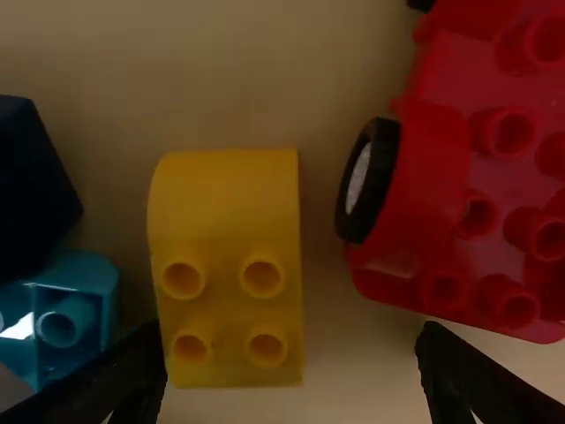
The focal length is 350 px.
(1) If a laser pointer's dot moved from the yellow curved block at 231,266 to the dark block at 30,189 on a screen displaying this picture, would it travel right or left?
(a) left
(b) right
Solution: a
(2) If the yellow curved block at 231,266 and the dark block at 30,189 were packed into a tray keeping their left-to-right order from the photo, which end would the yellow curved block at 231,266 go in, left or right?
(a) left
(b) right
Solution: b
